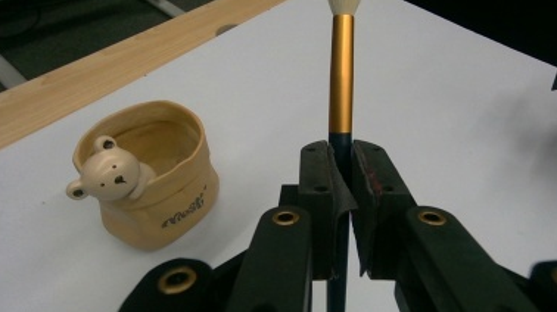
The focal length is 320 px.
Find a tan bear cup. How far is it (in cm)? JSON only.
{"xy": [148, 202], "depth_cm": 19.2}
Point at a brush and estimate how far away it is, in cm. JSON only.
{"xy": [341, 78], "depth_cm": 10.2}
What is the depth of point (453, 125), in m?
0.35
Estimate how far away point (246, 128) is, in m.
0.32
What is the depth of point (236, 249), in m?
0.24
